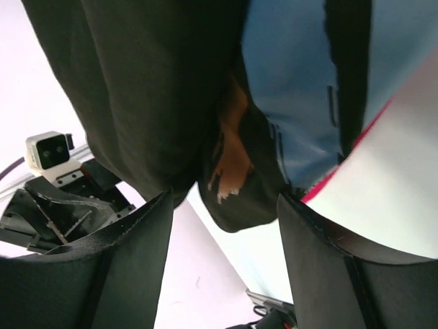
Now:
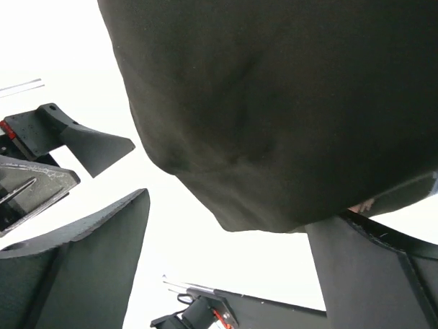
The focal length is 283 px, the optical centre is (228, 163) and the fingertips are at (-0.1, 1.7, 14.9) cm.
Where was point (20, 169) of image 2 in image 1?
[80, 204]
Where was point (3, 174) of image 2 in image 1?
[74, 208]
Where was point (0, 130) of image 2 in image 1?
[80, 173]
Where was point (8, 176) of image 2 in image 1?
[76, 209]
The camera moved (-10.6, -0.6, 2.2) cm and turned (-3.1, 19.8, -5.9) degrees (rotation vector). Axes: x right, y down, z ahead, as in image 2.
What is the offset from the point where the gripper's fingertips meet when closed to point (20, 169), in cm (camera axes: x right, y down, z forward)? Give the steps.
In image 1: (80, 204)
Lens distortion: small
With the camera's turn undone = (80, 204) rotated by (3.1, -19.8, 5.9) degrees = (-82, 172)
Disparity in x = -82 - 20 = -102 px
Pixels from centre = -82 - 228 = -310 px
Depth = (focal length · move right - pixels from centre · move ahead) / disparity = (283 · (-10.6) - (-310) · 2.2) / (-102) = (-2999.8 - (-682)) / (-102) = -2317.8 / (-102) = 22.7 cm
Right of the camera ≈ -16.9 cm
Down from the camera ≈ 0.5 cm
Offset = (right, down, depth) - fingertips = (-16.9, 0.5, 22.7) - (-0.1, 1.7, 14.9) = (-16.8, -1.2, 7.8) cm
Is that point where the fingertips would close? no
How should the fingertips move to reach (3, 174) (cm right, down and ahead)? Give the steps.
In image 1: (74, 208)
Lens distortion: small
With the camera's turn undone = (74, 208) rotated by (3.1, -19.8, 5.9) degrees = (-93, 177)
Disparity in x = -93 - 3 = -96 px
Pixels from centre = -93 - 228 = -321 px
Depth = (focal length · move right - pixels from centre · move ahead) / disparity = (283 · (-10.6) - (-321) · 2.2) / (-96) = (-2999.8 - (-706.2)) / (-96) = -2293.6 / (-96) = 23.9 cm
Right of the camera ≈ -19.3 cm
Down from the camera ≈ 1.0 cm
Offset = (right, down, depth) - fingertips = (-19.3, 1.0, 23.9) - (-0.1, 1.7, 14.9) = (-19.2, -0.7, 9.0) cm
Is that point where the fingertips would close? no
